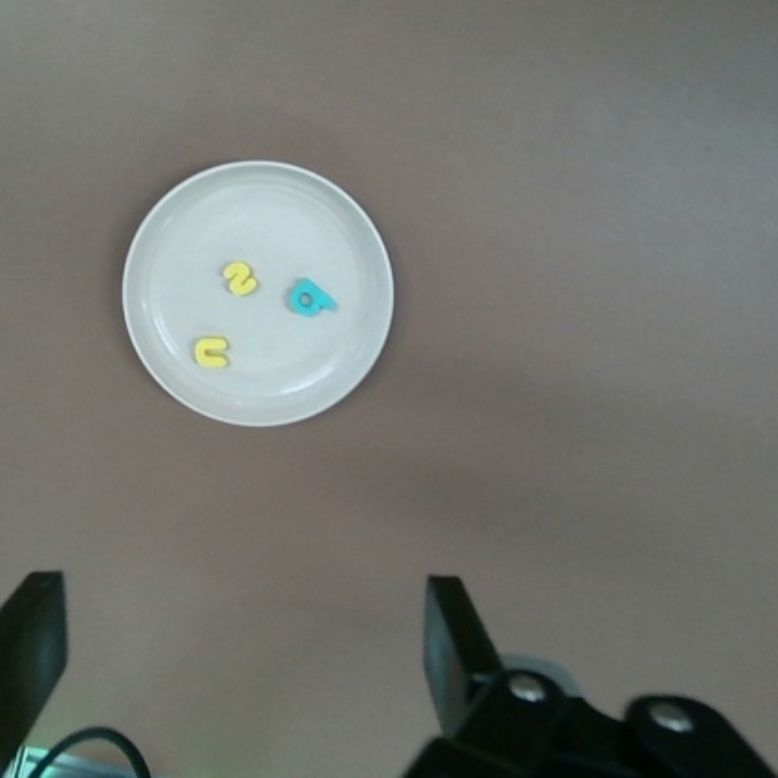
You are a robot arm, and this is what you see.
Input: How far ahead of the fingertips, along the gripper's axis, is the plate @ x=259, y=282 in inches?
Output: 15.1 inches
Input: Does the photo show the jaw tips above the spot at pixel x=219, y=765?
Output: yes
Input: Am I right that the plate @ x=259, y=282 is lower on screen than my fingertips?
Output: no
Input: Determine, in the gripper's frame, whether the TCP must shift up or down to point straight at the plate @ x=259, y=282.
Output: up
